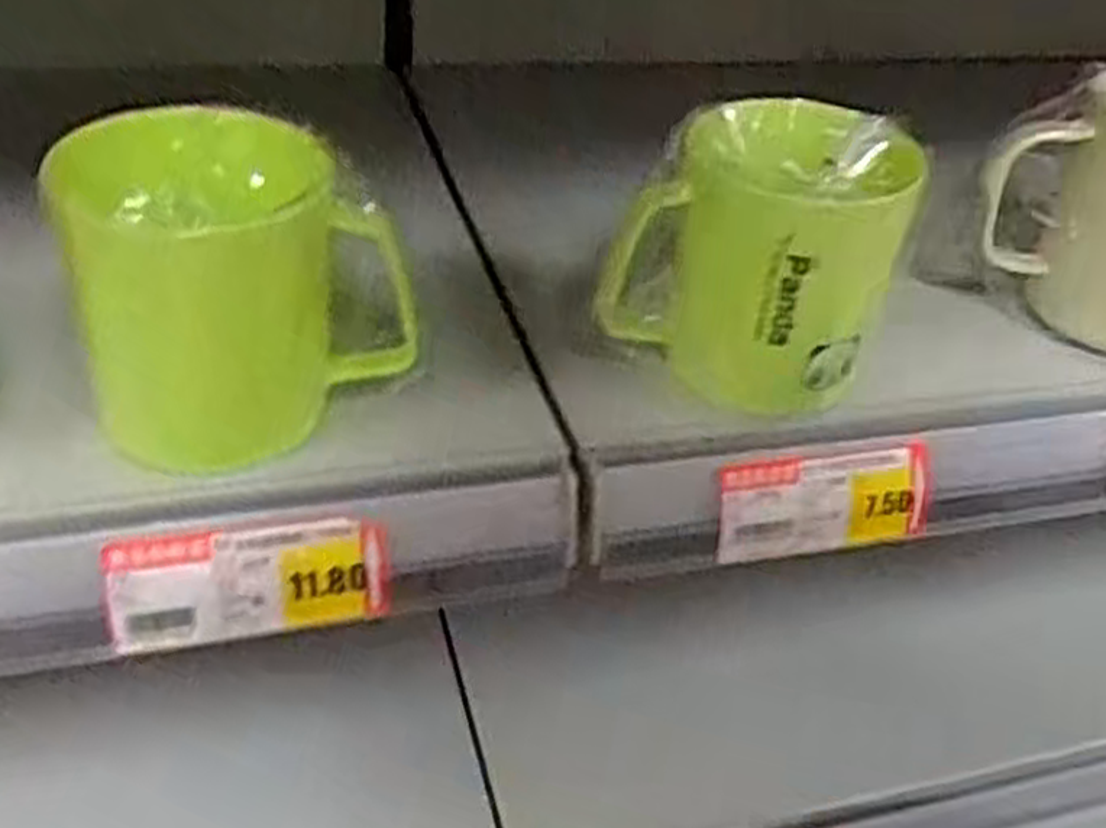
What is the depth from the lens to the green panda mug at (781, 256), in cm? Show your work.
Edges: (815, 100), (701, 398)
Actual size across the line of sight ≈ 12.3 cm
Size in the image = √((815 − 701)² + (398 − 100)²) = 319 px
Focal length ≈ 1100 px
Depth = focal length × actual size / size in the image = 1100 × 12.3 / 319 = 42.4 cm
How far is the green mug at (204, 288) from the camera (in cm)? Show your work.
Edges: (170, 105), (265, 461)
Actual size across the line of sight ≈ 12.5 cm
Size in the image = √((265 − 170)² + (461 − 105)²) = 368 px
Depth = focal length × actual size / size in the image = 1100 × 12.5 / 368 = 37.4 cm
